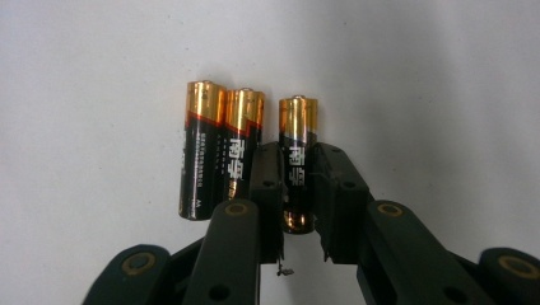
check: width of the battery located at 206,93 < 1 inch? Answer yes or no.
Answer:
yes
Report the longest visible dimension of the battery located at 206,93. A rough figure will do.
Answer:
5 centimeters
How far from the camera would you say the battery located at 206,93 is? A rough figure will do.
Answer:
10 centimeters
